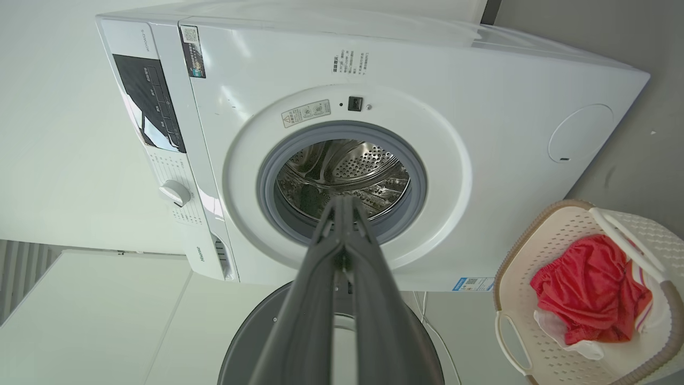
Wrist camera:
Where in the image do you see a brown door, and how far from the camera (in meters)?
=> Not in the image.
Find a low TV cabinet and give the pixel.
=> Not visible.
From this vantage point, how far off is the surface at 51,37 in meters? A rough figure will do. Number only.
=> 0.83
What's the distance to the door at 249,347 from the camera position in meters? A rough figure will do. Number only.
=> 0.56
